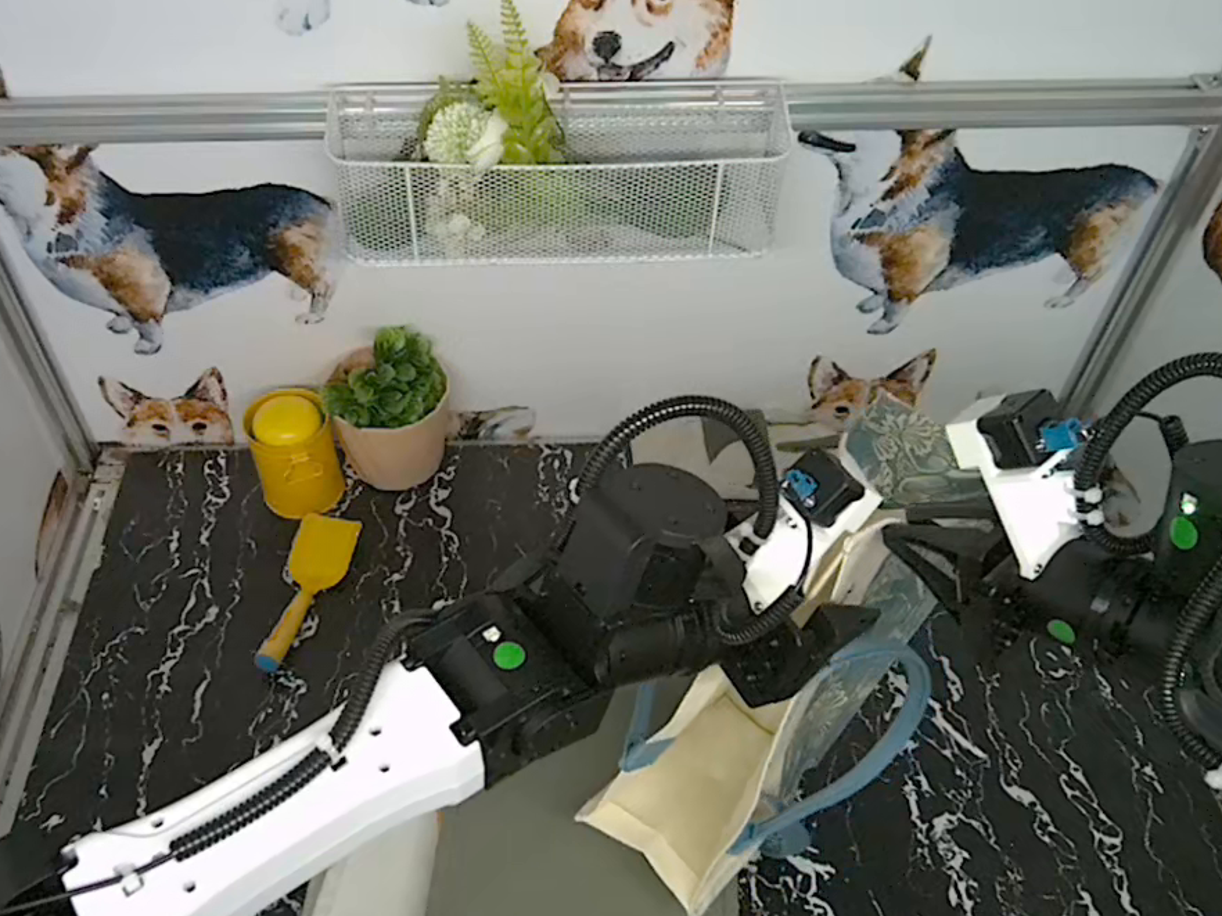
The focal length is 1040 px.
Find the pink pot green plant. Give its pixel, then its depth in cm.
(388, 401), 108.8 cm
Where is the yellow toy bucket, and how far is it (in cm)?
(301, 478), 111.1 cm
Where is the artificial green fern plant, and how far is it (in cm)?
(491, 140), 83.1 cm
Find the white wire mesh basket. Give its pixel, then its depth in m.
(658, 171), 0.860 m
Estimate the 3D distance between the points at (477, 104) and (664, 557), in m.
0.522
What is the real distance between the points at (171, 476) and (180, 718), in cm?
32.9
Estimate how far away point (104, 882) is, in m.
0.430
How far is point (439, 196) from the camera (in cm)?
89.9
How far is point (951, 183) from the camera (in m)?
1.041
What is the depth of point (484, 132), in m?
0.834
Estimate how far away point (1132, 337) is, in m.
1.129
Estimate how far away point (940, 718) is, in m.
1.003
